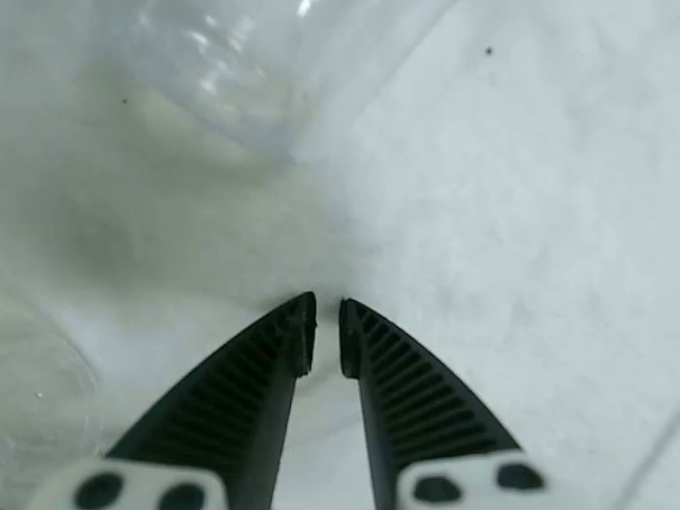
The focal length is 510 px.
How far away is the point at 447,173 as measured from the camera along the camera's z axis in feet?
0.413

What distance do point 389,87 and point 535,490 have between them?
88 mm

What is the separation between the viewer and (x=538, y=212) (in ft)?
0.422

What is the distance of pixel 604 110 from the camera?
117 millimetres

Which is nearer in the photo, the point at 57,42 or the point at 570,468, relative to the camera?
the point at 57,42

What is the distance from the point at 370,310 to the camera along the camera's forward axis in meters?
0.124

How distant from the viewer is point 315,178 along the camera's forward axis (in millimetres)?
128

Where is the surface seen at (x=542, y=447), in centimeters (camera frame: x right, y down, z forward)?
(6.4, 6.1, 15.9)

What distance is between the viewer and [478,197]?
5.04 inches

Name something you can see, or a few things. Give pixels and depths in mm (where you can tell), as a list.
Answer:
- clear plastic bottle (266, 69)
- white worktop (526, 215): 129 mm

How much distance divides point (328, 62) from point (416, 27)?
2.1cm

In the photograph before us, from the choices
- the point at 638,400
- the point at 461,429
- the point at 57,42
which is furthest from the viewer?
the point at 638,400

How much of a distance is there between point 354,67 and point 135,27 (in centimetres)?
4.8

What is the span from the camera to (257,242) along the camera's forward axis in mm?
135

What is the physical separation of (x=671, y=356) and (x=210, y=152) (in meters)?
0.139

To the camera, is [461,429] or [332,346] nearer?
[461,429]

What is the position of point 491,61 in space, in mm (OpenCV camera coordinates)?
(34, -44, 115)

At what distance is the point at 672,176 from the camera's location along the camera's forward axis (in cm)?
12.2
